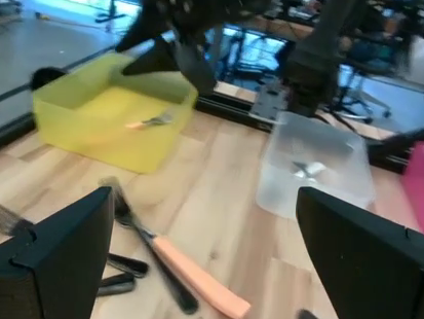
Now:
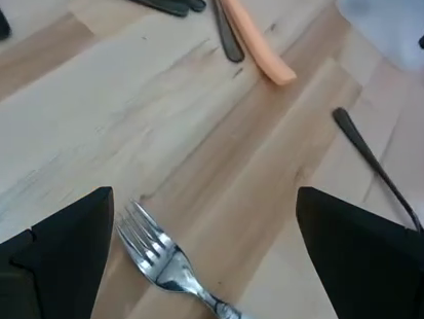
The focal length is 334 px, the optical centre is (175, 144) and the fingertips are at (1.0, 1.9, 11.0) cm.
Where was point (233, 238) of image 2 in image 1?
out of view
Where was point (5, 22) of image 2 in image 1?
out of view
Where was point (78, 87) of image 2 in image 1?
out of view
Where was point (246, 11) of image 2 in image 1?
[186, 255]
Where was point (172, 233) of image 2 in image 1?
out of view
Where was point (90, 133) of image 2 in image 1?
out of view
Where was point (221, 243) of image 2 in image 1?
out of view
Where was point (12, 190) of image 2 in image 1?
out of view
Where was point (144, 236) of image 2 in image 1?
out of view
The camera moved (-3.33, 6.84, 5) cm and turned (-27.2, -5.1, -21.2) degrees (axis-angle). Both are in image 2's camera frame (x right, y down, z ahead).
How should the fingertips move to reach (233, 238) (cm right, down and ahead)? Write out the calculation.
Match in image 1: out of view, so can't triangulate
Estimated depth ~ 20.1 cm
Right of the camera = (x - centre x) * depth / focal length = (233 - 175) * 20.1 / 334 = 3.5 cm
Down from the camera = (y - centre y) * depth / focal length = (238 - 144) * 20.1 / 334 = 5.7 cm
From the fingertips = (right, down, depth) - fingertips = (3.5, 5.7, 20.1) - (1.0, 1.9, 11.0) = (2.5, 3.8, 9.1) cm
Between the fingers? no
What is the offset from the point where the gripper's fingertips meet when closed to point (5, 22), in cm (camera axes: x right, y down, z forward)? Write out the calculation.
Match in image 1: out of view, so can't triangulate
Estimated depth ~ 20.7 cm
Right of the camera ~ -10.7 cm
Down from the camera ~ -7.6 cm
From the fingertips = (right, down, depth) - fingertips = (-10.7, -7.6, 20.7) - (1.0, 1.9, 11.0) = (-11.7, -9.5, 9.7) cm
Between the fingers? no
